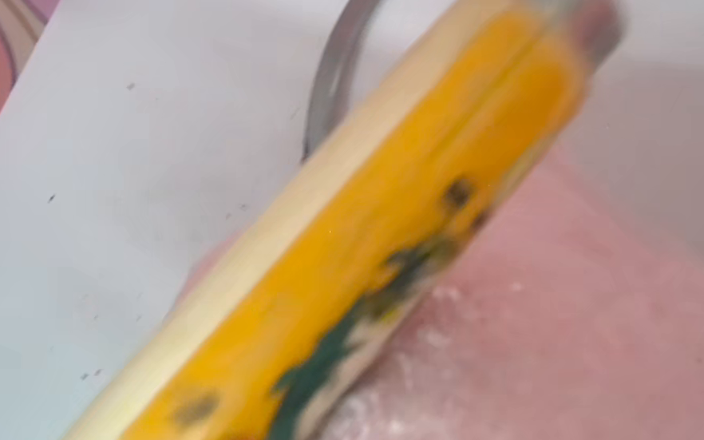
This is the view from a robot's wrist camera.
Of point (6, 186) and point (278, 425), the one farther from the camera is point (6, 186).
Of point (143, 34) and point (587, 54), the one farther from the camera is point (143, 34).
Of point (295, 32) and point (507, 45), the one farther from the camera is point (295, 32).
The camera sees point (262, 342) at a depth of 6.2 cm.
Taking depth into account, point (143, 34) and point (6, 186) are 15.5 cm apart.
